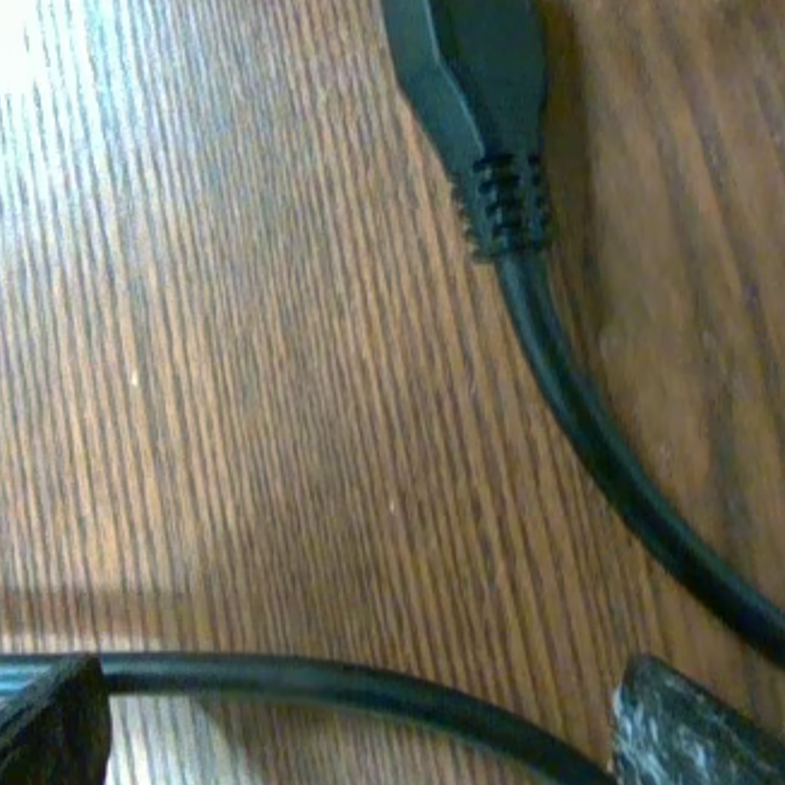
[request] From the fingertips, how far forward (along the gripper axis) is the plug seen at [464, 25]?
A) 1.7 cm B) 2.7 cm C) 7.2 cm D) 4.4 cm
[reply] D) 4.4 cm
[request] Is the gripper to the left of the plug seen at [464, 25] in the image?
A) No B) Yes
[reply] B) Yes
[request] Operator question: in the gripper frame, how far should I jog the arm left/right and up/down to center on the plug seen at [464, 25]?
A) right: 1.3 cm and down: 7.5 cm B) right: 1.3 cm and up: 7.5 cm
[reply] B) right: 1.3 cm and up: 7.5 cm
